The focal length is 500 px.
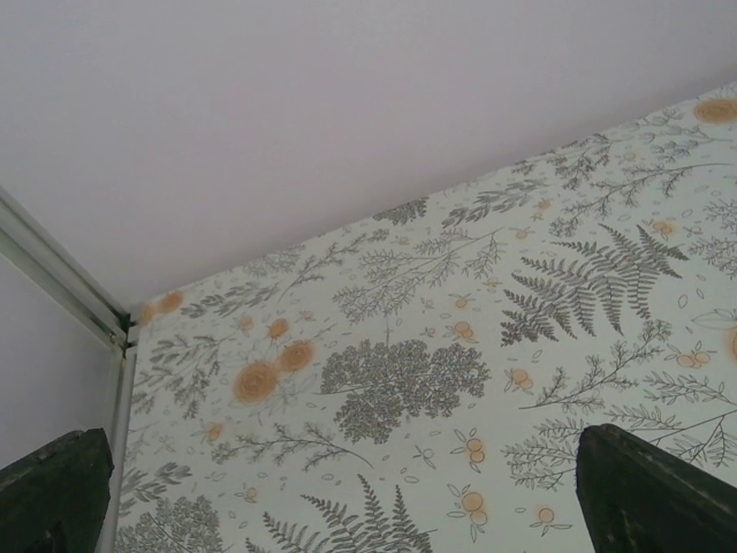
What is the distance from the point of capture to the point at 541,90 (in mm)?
484

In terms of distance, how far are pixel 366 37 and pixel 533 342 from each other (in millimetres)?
280

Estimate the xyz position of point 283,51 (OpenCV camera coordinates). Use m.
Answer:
(-0.070, -0.186, 0.406)

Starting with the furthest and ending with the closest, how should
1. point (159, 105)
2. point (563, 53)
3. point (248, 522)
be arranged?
1. point (563, 53)
2. point (159, 105)
3. point (248, 522)

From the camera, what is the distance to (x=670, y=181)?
447 millimetres

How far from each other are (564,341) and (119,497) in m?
0.367

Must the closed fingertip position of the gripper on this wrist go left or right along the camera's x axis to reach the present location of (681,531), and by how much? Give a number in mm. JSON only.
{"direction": "right", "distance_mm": 47}

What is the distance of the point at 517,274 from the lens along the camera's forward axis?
0.425m

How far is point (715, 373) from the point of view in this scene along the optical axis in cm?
33.3

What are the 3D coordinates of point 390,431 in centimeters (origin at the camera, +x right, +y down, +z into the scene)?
(1.6, 11.2, 36.2)

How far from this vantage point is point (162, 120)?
41.7 centimetres

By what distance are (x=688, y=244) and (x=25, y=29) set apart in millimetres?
528

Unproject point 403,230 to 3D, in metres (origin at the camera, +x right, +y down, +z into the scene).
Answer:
(0.034, -0.044, 0.493)

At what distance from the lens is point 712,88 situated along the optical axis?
523 millimetres

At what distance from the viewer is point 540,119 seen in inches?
19.86

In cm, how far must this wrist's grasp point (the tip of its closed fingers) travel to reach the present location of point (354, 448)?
28.0

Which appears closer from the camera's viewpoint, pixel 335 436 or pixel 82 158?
pixel 335 436

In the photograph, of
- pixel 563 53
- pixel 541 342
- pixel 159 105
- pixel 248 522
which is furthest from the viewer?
pixel 563 53

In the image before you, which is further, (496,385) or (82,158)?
(82,158)

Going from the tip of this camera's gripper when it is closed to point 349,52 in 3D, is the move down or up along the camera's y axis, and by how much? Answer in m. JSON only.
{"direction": "up", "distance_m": 0.224}

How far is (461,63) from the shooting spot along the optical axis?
45.0 centimetres

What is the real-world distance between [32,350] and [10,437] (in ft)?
0.262

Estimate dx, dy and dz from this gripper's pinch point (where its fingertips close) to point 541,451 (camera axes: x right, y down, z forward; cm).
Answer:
(11.6, 7.8, 23.3)

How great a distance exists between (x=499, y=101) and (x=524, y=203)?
0.328 feet

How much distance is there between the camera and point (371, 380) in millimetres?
393

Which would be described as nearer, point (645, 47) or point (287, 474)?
point (287, 474)

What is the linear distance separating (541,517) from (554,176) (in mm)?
310
